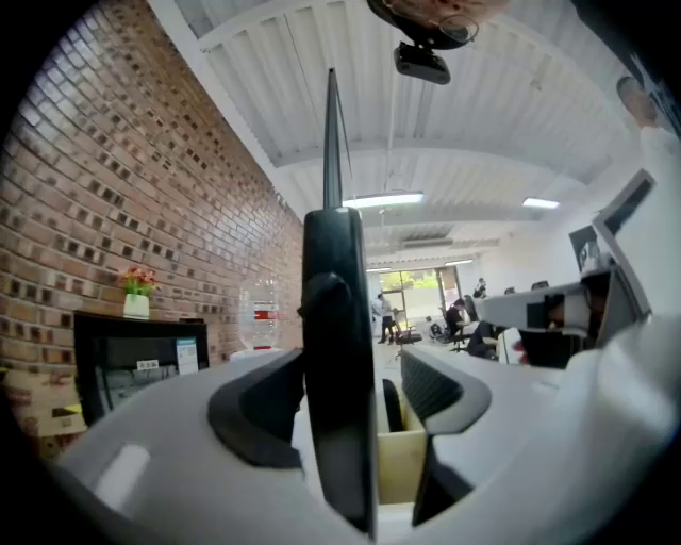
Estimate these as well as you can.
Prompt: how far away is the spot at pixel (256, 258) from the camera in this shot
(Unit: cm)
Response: 116.8 cm.

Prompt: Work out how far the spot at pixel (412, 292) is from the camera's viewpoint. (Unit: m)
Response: 4.136 m.

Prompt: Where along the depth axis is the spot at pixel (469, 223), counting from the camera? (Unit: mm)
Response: 2481 mm.

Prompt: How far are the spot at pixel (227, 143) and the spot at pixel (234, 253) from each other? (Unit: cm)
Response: 78.1 cm.

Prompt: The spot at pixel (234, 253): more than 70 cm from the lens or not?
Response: Yes.

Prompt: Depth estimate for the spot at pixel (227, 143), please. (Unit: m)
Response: 0.781 m.

